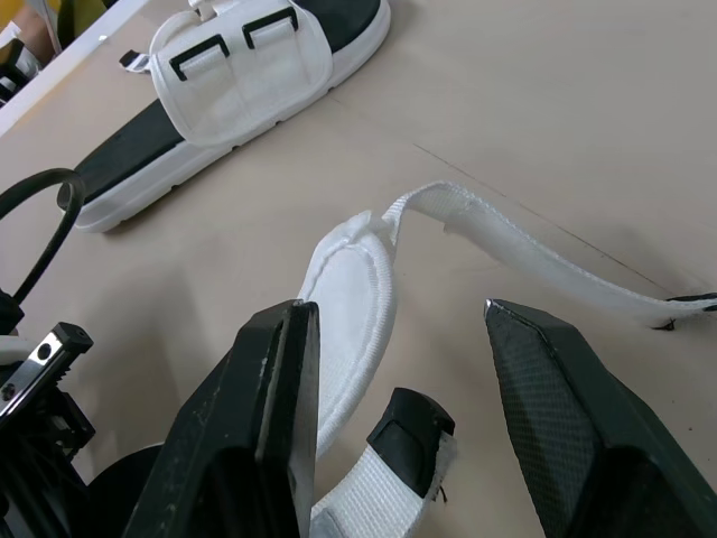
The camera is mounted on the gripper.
### Which is nearer in depth, the surface at (73, 19) or the surface at (250, 179)?
the surface at (250, 179)

### Next, the distance between the surface at (73, 19) and the surface at (657, 331). Measure in cm.
101.1 cm

### Does the surface at (308, 66) lie beyond 58 cm of the camera?
no

### Which one is deeper in the image, the surface at (275, 121) or the surface at (56, 482)?
the surface at (275, 121)

### Which is farther away in this picture, the surface at (49, 67) or the surface at (657, 331)?
the surface at (49, 67)

